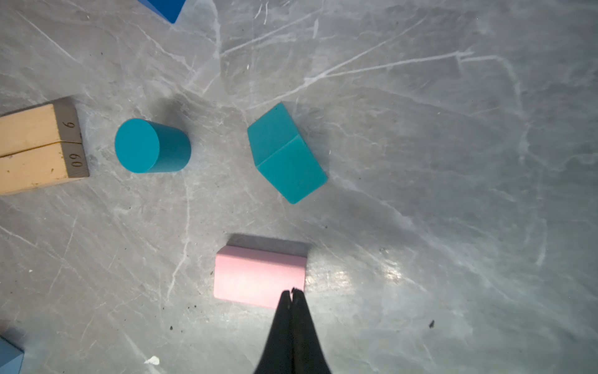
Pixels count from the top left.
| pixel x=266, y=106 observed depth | 14.2 cm. |
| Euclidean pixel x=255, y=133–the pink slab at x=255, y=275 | 8.5 cm. |
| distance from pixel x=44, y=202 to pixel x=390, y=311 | 27.8 cm. |
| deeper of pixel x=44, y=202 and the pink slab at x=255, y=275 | Pixel x=44, y=202. |
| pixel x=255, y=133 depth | 13.5 cm. |
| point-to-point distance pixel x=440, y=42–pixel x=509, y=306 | 15.8 cm. |
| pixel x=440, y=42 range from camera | 12.5 cm. |
